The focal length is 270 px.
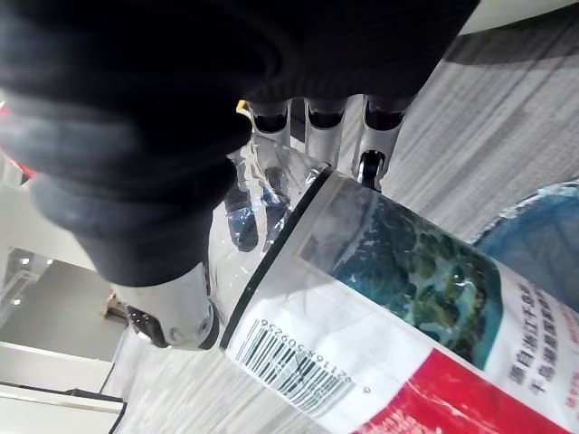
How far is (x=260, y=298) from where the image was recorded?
0.091 metres

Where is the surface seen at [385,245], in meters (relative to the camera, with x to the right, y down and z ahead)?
(0.035, 0.006, 0.092)

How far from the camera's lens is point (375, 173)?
13.5 centimetres

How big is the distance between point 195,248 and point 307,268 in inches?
1.56

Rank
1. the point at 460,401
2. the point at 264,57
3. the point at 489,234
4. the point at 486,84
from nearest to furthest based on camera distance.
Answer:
the point at 264,57, the point at 460,401, the point at 489,234, the point at 486,84

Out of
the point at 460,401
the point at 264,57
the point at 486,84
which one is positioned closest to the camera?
the point at 264,57

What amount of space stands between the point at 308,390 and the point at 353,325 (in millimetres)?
28

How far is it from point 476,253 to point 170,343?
11.1 cm

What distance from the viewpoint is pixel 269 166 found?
0.335ft

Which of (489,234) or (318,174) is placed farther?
(489,234)

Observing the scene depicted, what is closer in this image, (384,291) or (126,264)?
(126,264)

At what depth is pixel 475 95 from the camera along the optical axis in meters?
0.622

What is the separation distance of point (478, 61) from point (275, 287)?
85.0 cm

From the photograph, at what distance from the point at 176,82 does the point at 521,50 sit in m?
0.811

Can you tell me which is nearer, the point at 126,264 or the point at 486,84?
the point at 126,264

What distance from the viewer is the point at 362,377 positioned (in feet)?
0.276

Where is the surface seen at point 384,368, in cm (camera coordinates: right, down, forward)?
(3.1, 4.3, 8.2)

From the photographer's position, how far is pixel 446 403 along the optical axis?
0.256 ft

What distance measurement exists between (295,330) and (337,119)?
9.5 cm

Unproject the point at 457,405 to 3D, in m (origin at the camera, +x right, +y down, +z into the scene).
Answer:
(0.050, 0.051, 0.077)

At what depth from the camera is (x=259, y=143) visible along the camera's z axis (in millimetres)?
103

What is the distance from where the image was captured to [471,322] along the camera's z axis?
83 millimetres

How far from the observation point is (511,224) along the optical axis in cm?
23.3
